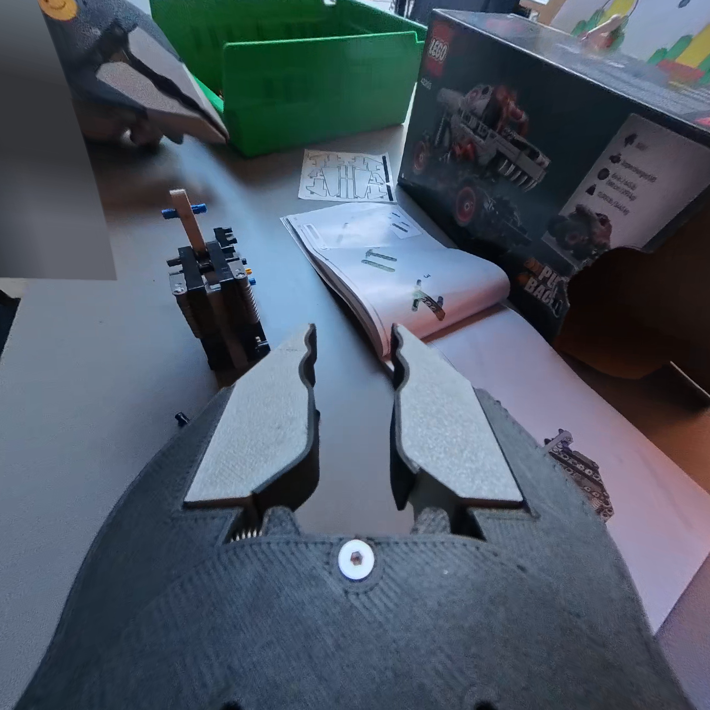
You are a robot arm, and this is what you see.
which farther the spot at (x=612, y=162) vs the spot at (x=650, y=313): the spot at (x=650, y=313)
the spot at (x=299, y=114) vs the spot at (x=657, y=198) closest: the spot at (x=657, y=198)
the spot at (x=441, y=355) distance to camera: 221 millimeters
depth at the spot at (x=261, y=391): 92 millimeters
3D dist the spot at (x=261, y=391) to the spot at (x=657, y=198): 223 millimeters
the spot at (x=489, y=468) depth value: 70 millimeters
